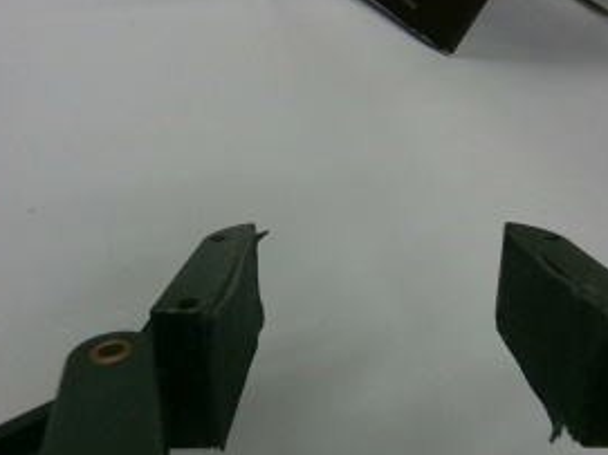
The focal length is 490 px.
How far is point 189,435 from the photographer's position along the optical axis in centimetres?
7.3

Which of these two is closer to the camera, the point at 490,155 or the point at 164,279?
the point at 164,279

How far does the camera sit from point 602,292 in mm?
68

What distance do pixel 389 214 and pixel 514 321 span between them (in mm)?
77

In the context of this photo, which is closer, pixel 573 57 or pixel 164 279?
pixel 164 279

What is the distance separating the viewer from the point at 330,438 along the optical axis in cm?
11.7

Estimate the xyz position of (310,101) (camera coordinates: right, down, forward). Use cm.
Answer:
(0.3, -4.9, 19.0)

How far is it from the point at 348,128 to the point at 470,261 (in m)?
0.07

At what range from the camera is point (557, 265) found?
0.253 ft

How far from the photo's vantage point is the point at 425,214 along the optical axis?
0.541ft

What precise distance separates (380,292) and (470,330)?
0.094ft

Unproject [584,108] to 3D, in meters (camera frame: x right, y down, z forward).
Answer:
(0.134, -0.057, 0.221)

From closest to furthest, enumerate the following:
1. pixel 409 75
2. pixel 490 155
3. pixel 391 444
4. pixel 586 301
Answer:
pixel 586 301
pixel 391 444
pixel 490 155
pixel 409 75

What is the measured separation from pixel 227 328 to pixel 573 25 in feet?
0.95

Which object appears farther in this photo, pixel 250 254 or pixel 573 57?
pixel 573 57

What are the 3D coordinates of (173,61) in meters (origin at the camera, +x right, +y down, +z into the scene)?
(-0.050, -0.064, 0.192)

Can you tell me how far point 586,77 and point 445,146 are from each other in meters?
0.11

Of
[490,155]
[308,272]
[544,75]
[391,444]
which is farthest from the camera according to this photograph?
[544,75]

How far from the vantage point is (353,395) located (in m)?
0.12

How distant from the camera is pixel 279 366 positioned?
4.94 inches

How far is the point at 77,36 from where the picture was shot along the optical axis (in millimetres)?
192

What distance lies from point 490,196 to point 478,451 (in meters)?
0.09

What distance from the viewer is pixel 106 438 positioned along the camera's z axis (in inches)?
2.11
